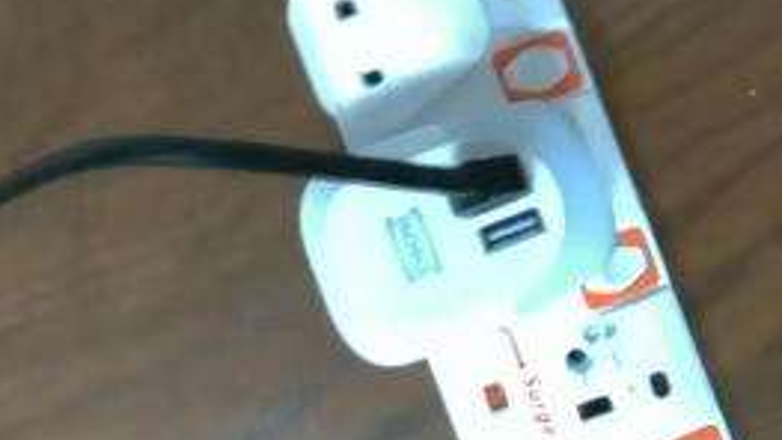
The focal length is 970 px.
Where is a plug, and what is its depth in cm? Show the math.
Location: (429, 263)
Edge pixels: (321, 284), (595, 169)
Size in the image = sqrt((595 - 321)^2 + (284 - 169)^2) = 297 px
Physical size: about 6.6 cm
Depth = focal length * physical size / size in the image = 970 * 6.6 / 297 = 21.6 cm
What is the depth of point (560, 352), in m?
0.245
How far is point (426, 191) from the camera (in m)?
0.210
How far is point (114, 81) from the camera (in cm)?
28.5
